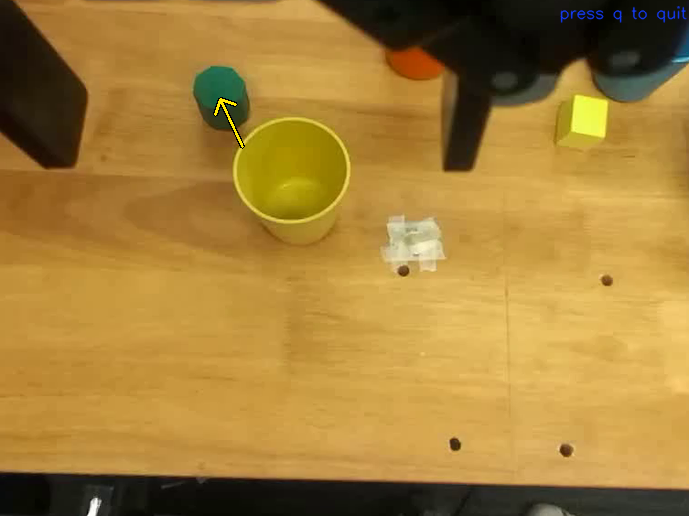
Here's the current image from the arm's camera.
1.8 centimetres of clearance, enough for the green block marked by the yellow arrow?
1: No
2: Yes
1: No
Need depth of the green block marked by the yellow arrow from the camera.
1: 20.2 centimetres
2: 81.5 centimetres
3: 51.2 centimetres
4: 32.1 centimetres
3: 51.2 centimetres
